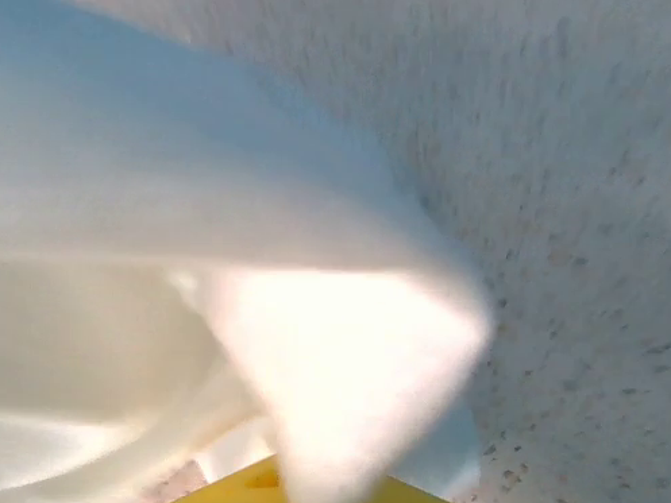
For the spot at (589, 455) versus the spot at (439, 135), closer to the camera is the spot at (589, 455).
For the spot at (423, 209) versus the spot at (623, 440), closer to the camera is the spot at (623, 440).
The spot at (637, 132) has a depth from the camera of 18.1 cm.
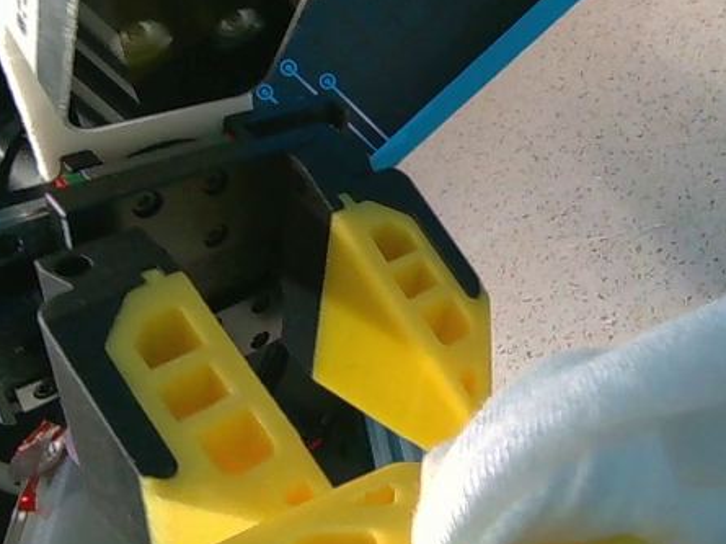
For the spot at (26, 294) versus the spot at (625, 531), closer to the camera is the spot at (625, 531).
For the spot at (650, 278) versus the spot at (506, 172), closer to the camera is the spot at (650, 278).
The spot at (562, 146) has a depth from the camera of 48.1 cm.
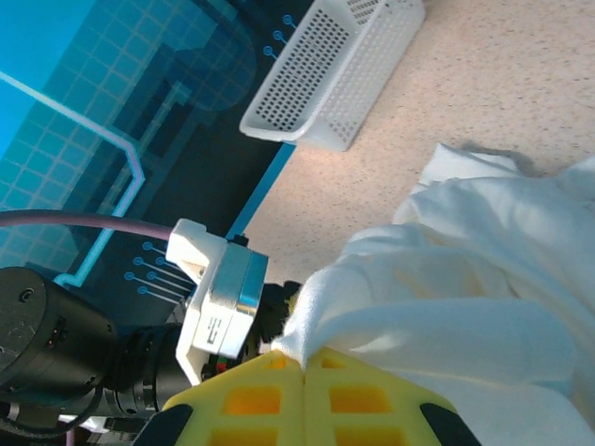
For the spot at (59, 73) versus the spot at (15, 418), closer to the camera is the spot at (15, 418).
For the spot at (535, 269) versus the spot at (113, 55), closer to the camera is the spot at (535, 269).
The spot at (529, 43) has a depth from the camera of 42.8 cm.
